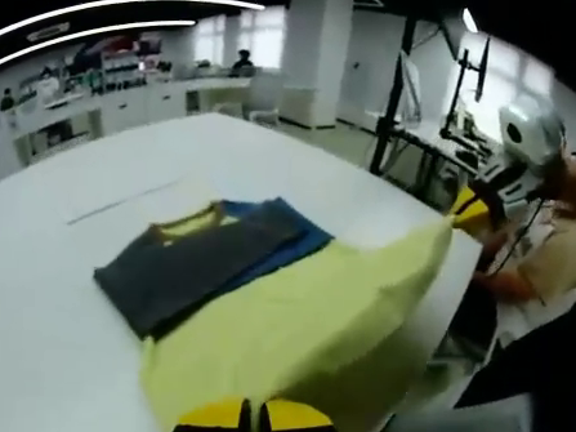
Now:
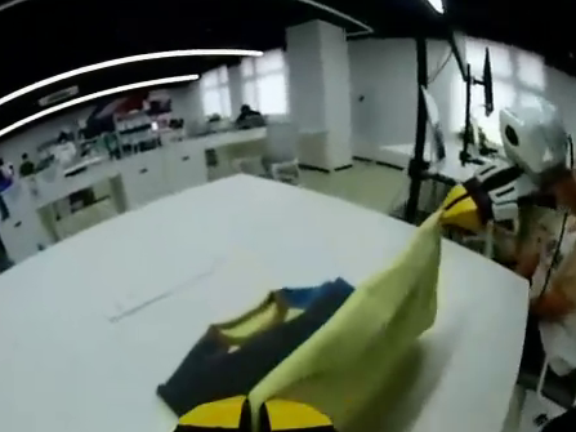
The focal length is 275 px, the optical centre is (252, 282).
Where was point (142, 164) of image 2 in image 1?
[123, 100]
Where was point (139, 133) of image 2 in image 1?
[125, 72]
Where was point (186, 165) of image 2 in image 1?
[165, 104]
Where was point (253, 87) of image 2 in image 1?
[249, 38]
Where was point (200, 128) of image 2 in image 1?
[187, 72]
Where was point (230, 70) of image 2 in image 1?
[228, 19]
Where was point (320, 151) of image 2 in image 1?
[304, 107]
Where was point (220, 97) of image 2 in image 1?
[214, 45]
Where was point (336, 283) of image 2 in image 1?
[275, 201]
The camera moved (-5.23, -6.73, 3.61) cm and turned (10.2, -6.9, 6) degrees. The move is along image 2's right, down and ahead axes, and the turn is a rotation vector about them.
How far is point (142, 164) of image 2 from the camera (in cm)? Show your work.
In image 1: (123, 100)
Lens distortion: too large to triangulate
Depth by eye ≈ 204.5 cm
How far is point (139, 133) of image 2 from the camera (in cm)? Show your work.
In image 1: (125, 72)
Lens distortion: too large to triangulate
Depth by eye ≈ 466.5 cm
